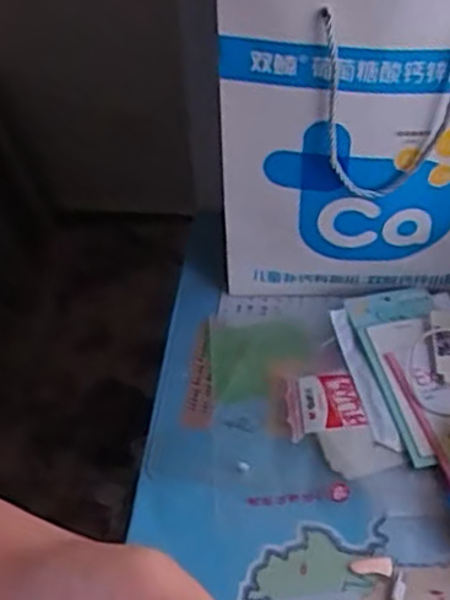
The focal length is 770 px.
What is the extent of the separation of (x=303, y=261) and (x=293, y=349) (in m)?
0.080

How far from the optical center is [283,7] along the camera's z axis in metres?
0.526

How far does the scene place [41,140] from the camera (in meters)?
1.633

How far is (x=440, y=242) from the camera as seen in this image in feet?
2.251

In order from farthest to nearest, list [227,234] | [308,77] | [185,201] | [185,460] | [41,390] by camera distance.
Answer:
[185,201], [41,390], [227,234], [185,460], [308,77]

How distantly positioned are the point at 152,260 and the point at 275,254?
1053 millimetres

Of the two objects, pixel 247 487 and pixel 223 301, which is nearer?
pixel 247 487

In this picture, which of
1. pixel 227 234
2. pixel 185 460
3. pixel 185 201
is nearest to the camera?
pixel 185 460

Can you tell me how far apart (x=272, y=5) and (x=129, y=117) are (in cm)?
104.7

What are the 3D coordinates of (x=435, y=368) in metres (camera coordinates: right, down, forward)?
(0.182, 0.059, 0.654)

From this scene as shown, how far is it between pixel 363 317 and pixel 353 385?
7.7 centimetres

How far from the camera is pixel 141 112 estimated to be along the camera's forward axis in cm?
151.5

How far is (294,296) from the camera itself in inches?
29.29

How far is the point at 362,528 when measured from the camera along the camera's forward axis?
58.7cm

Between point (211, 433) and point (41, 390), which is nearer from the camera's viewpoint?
point (211, 433)

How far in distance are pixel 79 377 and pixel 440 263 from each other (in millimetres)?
975

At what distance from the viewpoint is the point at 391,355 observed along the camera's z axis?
0.666 m

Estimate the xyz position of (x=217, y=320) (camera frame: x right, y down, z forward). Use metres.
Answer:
(-0.006, 0.020, 0.738)

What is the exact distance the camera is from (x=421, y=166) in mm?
610

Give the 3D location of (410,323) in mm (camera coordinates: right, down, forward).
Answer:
(167, 21, 686)

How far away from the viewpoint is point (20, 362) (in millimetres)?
1518

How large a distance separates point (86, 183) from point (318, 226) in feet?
3.690
